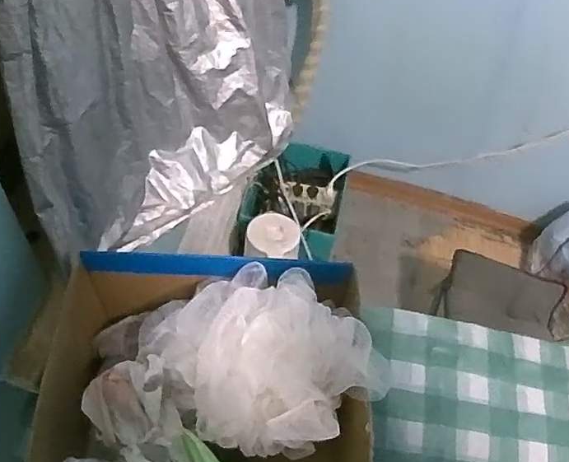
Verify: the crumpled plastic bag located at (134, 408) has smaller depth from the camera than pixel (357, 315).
yes
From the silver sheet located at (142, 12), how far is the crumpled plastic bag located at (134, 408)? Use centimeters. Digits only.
36.5
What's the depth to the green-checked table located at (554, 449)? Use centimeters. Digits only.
41.4
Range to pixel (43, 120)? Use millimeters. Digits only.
359
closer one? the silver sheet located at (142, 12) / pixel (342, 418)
pixel (342, 418)
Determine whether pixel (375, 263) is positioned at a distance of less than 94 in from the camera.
yes
